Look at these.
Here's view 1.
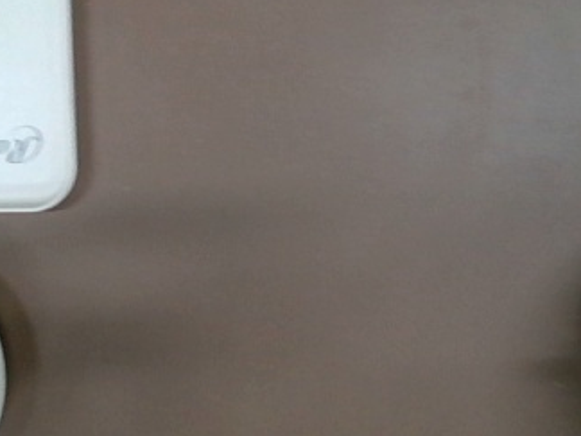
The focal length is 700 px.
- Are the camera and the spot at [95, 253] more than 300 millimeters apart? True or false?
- true
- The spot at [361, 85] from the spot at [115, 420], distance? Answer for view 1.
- Close to 303 millimeters.
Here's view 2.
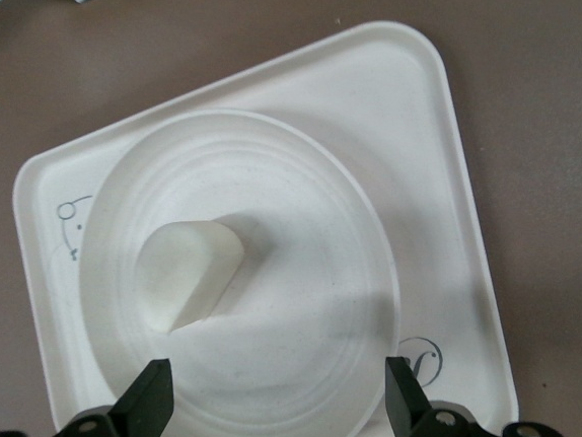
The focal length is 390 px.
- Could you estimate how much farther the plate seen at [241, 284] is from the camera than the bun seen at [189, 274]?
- My estimate is 34 millimeters.
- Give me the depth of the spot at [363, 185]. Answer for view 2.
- Approximately 202 millimeters.
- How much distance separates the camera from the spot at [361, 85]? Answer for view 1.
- Depth: 478 millimeters.
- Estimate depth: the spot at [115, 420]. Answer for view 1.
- That's 512 millimeters.
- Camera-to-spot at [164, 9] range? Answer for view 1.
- Maybe 479 millimeters.
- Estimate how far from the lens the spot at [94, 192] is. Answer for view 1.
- Depth: 496 millimeters.
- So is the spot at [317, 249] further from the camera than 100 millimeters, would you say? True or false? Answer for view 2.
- true
